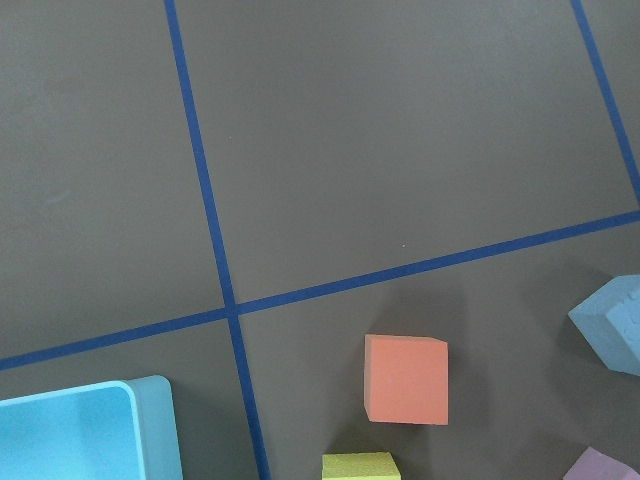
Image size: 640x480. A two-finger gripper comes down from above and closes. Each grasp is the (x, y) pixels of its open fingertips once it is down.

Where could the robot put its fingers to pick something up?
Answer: [[354, 374], [451, 377]]

